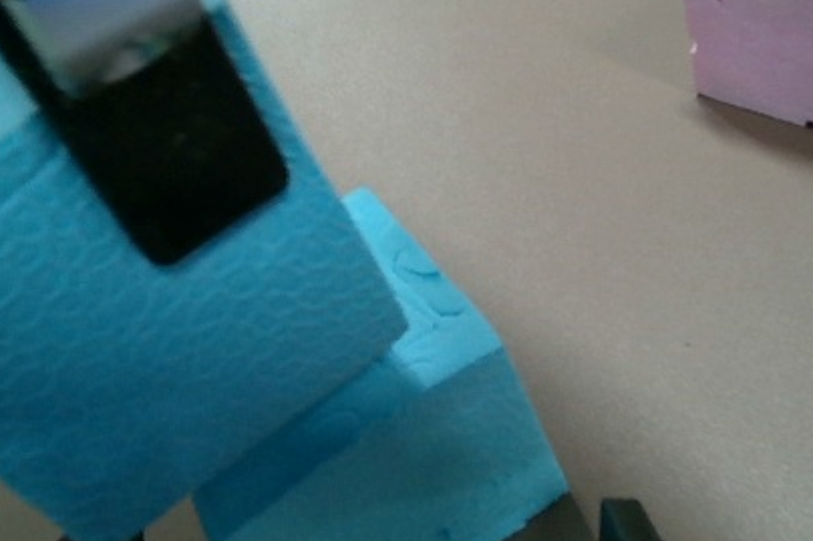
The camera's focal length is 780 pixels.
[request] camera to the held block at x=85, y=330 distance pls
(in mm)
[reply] approx. 98 millimetres
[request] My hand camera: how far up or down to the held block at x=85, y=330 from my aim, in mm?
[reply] 54 millimetres up
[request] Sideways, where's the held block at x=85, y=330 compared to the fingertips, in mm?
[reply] 33 millimetres left
